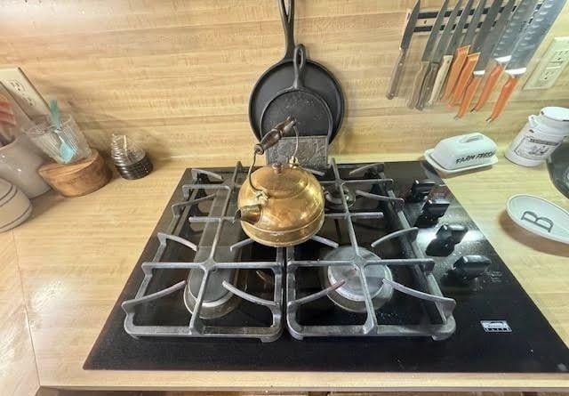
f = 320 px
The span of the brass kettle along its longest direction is 222 millimeters.
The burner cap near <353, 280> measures 121 millimeters across.
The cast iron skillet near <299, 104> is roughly 164 millimeters across.
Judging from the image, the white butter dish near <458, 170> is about 190 millimeters long.
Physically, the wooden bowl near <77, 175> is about 179 millimeters in length.
